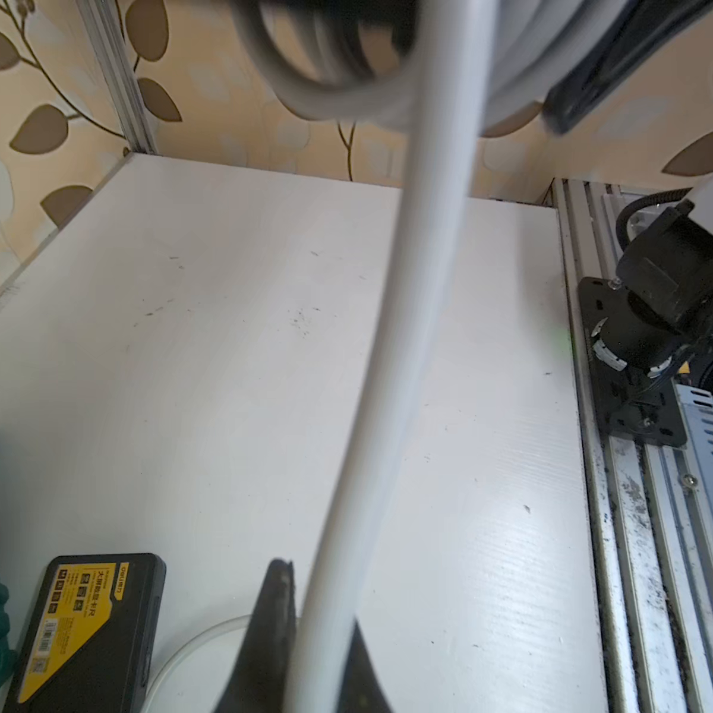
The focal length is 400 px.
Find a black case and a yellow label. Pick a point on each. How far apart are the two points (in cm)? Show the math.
Black case: pixel (97, 681), depth ≈ 26.8 cm
Yellow label: pixel (77, 605), depth ≈ 29.5 cm
Offset across the image ≈ 4.4 cm
Depth offset = 29.5 − 26.8 = 2.7 cm
Total distance = √(offset across the image² + depth offset²) = √(4.4² + 2.7²) = 5.2 cm
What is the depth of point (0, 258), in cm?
55.1
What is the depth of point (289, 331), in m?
0.467
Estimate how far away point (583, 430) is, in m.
0.385
